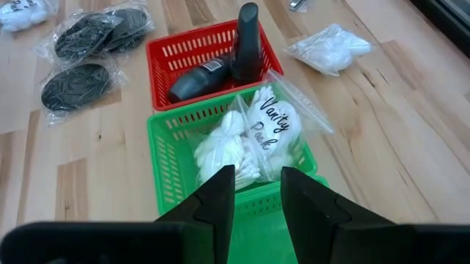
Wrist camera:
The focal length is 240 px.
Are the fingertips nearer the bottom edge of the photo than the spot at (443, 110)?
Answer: Yep.
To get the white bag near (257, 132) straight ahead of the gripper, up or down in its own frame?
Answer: Down.
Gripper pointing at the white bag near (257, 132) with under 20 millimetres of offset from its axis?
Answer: Nope.
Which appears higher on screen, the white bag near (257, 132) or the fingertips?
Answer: The white bag near (257, 132).
